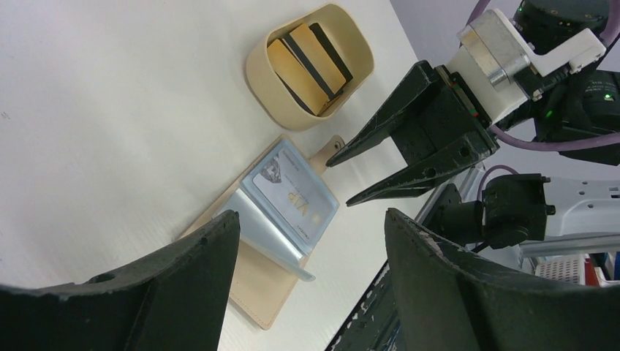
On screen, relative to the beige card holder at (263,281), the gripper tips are higher.
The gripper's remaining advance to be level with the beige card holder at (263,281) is 2.0 centimeters.
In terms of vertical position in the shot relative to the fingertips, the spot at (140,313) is further down.
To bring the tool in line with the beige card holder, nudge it left.
